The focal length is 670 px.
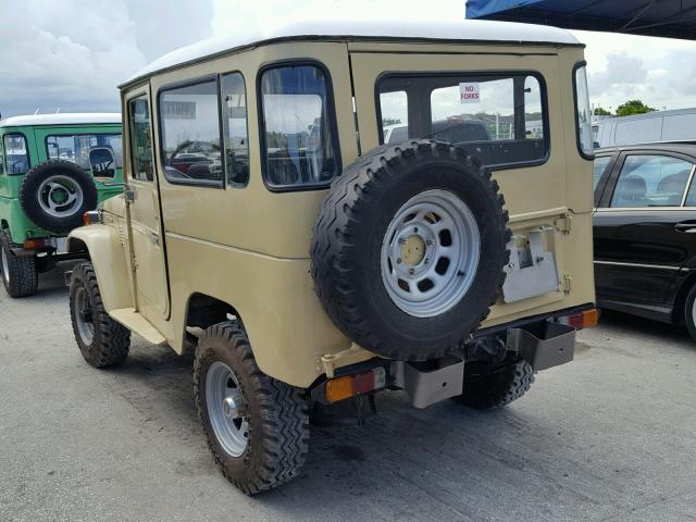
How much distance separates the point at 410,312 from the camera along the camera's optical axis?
9.33ft

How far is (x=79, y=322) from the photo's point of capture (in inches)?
216

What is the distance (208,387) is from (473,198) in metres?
1.70

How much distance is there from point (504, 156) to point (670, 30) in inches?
412

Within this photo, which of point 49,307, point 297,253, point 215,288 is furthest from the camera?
point 49,307

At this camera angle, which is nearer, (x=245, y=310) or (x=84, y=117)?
(x=245, y=310)

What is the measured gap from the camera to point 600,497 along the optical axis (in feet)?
10.6

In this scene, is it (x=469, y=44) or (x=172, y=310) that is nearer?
(x=469, y=44)

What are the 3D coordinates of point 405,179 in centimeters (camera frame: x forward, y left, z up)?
(267, -23, 32)

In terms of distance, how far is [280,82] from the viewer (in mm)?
2840

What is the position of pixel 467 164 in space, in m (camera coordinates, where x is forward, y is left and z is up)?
(2.82, -0.50, 0.40)

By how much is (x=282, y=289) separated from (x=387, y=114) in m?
0.96

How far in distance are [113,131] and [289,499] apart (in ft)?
21.8

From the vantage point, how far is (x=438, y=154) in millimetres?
2744

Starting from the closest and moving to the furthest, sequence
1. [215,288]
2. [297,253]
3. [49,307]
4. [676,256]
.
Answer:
[297,253] < [215,288] < [676,256] < [49,307]

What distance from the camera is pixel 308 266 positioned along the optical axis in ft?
9.37

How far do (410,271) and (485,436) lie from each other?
1531 millimetres

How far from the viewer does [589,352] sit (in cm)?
548

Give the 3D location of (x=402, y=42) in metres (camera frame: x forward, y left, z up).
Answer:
(3.03, -0.25, 0.98)

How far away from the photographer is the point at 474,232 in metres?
2.92

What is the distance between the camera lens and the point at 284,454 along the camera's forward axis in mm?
3117

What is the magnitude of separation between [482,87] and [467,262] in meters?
0.98

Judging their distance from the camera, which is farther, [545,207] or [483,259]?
[545,207]
